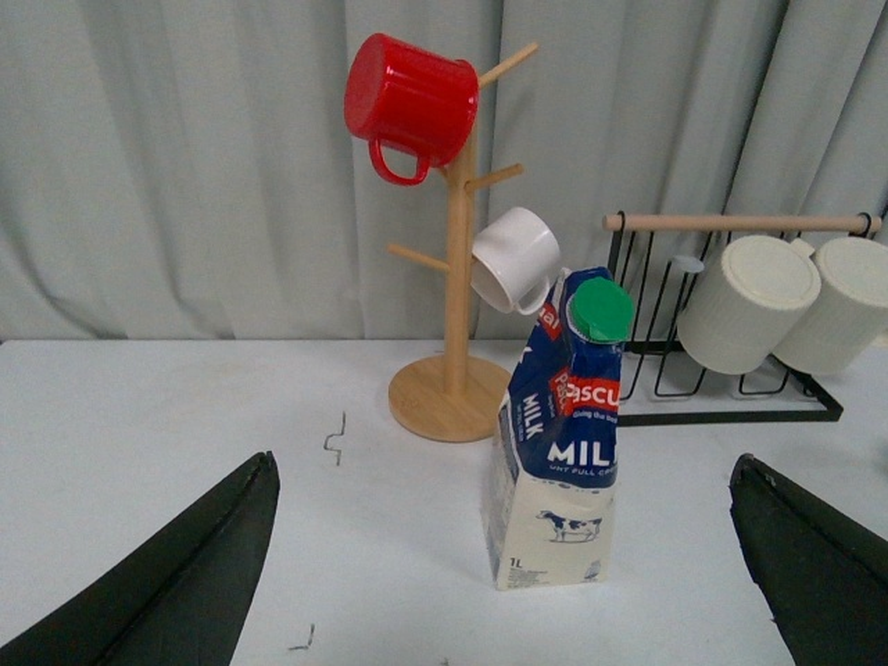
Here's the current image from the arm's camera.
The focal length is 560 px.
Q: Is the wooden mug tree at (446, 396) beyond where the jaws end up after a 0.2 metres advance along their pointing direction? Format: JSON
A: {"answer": true}
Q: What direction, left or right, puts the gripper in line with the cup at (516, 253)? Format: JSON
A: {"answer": "right"}
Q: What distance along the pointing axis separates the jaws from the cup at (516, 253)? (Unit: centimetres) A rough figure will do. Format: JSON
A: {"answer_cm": 36}
